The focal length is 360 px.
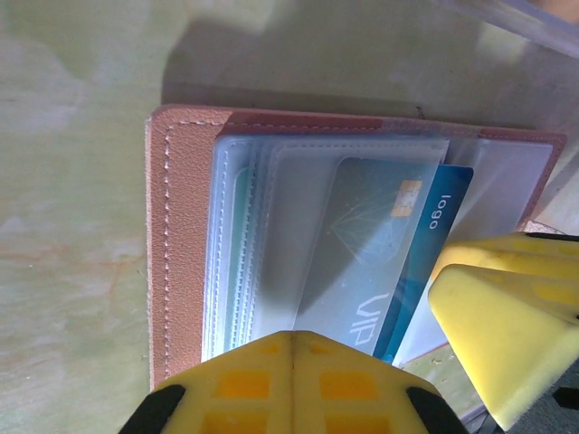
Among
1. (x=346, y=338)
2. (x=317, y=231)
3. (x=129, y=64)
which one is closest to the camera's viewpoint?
(x=129, y=64)

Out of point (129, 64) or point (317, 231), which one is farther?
point (317, 231)

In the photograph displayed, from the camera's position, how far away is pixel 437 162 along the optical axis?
9.9 centimetres

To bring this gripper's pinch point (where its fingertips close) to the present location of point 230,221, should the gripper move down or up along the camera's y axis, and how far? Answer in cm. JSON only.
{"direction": "up", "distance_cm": 2.9}

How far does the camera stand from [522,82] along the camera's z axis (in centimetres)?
12.3

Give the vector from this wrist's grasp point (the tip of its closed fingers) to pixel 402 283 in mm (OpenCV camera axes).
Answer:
(36, -8, 22)

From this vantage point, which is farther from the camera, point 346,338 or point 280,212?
point 346,338

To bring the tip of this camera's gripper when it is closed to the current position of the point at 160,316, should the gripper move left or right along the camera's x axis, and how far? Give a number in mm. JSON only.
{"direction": "left", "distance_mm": 32}

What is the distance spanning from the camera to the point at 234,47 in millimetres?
71

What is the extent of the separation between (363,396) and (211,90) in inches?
2.56

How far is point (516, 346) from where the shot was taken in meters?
0.09

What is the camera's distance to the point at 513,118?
0.428ft

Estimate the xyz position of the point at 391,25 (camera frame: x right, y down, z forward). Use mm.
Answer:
(25, -47, 87)

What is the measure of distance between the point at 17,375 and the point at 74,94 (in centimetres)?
6.4

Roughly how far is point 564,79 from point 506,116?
0.03 meters

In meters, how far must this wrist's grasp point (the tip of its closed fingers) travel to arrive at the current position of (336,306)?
0.02

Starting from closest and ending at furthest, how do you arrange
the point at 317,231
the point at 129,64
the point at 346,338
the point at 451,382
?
1. the point at 129,64
2. the point at 317,231
3. the point at 346,338
4. the point at 451,382

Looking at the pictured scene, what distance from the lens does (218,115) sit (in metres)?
0.07

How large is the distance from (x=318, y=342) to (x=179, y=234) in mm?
40

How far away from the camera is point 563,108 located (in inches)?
5.72

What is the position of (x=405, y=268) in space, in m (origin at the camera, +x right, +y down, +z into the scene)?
(0.038, 0.017, 0.115)

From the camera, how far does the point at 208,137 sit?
0.07 metres

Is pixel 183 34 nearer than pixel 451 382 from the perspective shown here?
Yes

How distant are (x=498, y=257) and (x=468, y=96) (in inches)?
2.11

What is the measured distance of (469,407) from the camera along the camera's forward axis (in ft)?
0.91

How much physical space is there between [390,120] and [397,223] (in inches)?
1.14

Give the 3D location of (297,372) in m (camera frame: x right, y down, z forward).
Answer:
(0.002, 0.030, 0.069)
